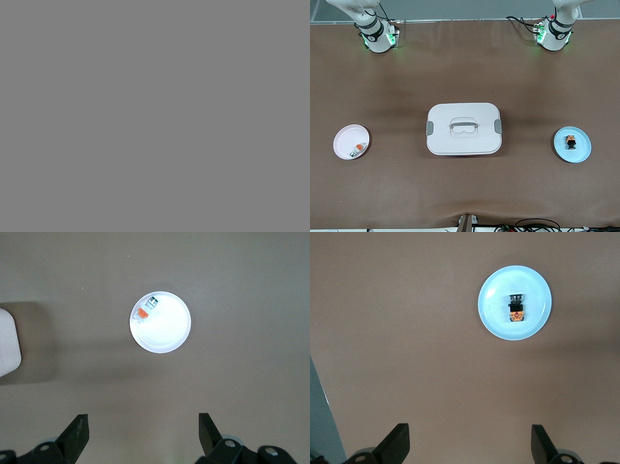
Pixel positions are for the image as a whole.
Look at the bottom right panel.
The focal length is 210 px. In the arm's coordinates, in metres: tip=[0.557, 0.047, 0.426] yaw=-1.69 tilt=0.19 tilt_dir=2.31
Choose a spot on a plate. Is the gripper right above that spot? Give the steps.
Plate: pixel (493, 306)
Where the gripper would land: (499, 343)
Gap right in the picture ≈ -0.015 m
Gap up in the picture ≈ 0.102 m
Picture right, in the arm's axes = (cos(yaw), sin(yaw)) = (cos(-1.69), sin(-1.69)) = (-0.119, -0.993)
Picture up, in the arm's axes = (-sin(yaw), cos(yaw)) = (0.993, -0.119)
Move = gap right * picture right + gap up * picture up = -0.015 * (-0.119, -0.993) + 0.102 * (0.993, -0.119) = (0.103, 0.003) m
Goal = tip + move = (0.557, 0.047) + (0.103, 0.003) = (0.660, 0.050) m
Length of the move = sqrt(0.103^2 + 0.003^2) = 0.103 m
Lined up (within 0.02 m)? 0.103 >= 0.02, so no
